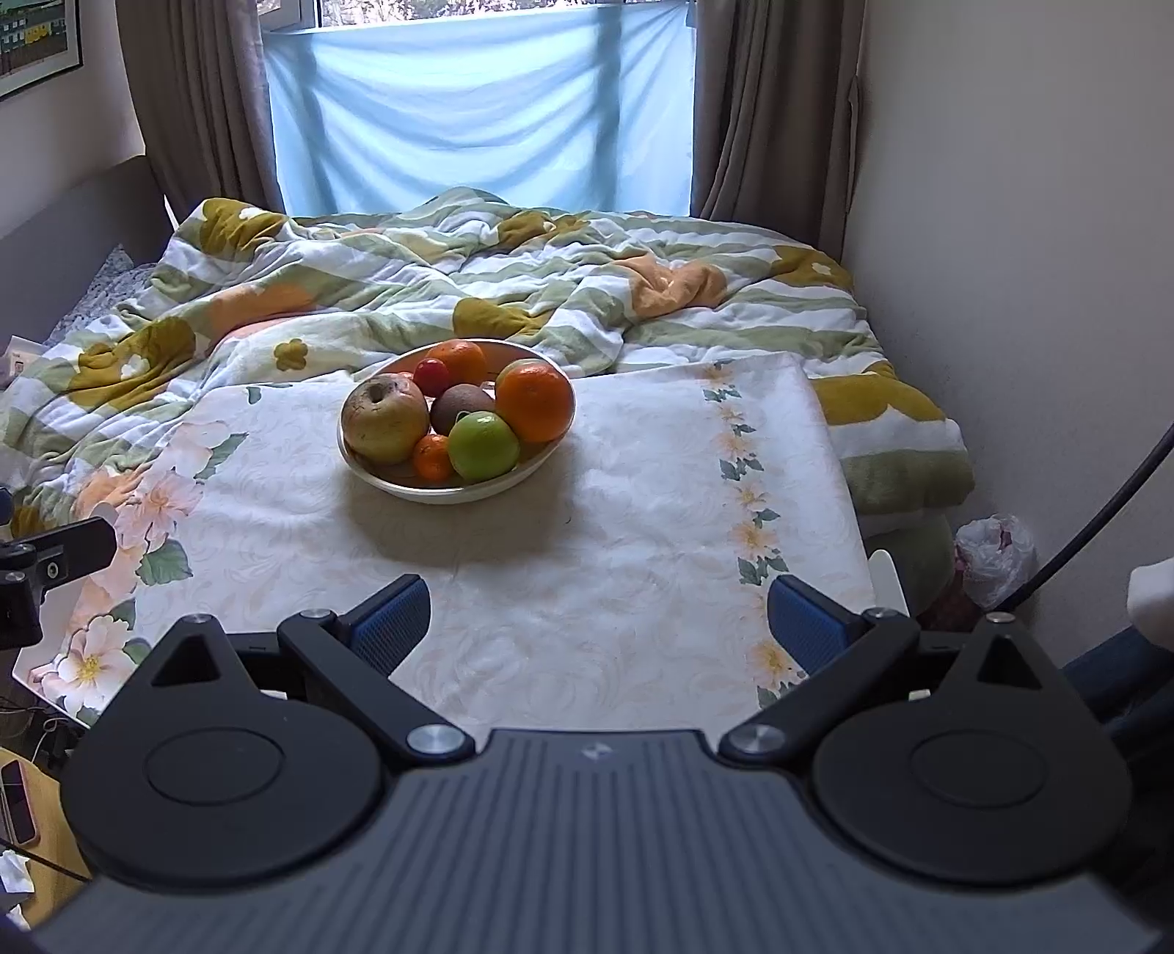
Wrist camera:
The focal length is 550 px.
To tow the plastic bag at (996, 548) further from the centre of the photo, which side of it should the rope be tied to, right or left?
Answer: Right.
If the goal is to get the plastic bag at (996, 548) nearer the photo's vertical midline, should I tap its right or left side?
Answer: Right.
